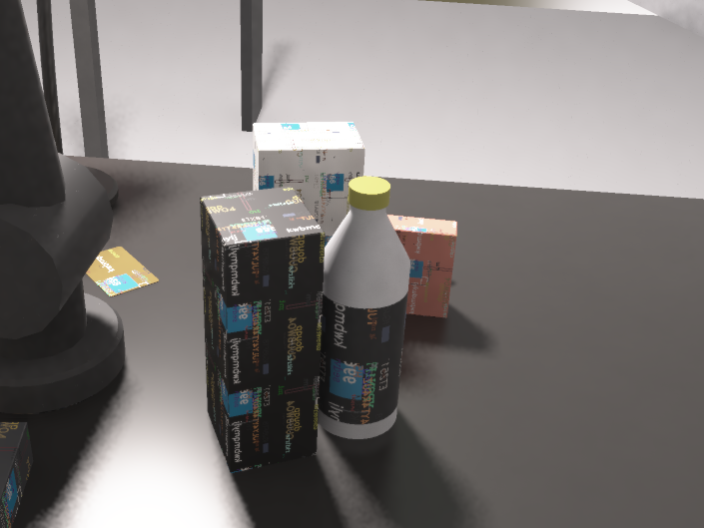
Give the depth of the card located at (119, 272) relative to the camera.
Roughly 945mm
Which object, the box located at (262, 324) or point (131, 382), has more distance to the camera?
Point (131, 382)
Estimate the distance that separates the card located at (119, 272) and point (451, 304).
Roughly 336mm
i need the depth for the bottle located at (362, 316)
Roughly 687mm
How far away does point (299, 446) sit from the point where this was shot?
Roughly 716mm
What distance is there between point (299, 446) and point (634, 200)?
Roughly 626mm
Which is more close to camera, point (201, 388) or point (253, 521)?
Point (253, 521)
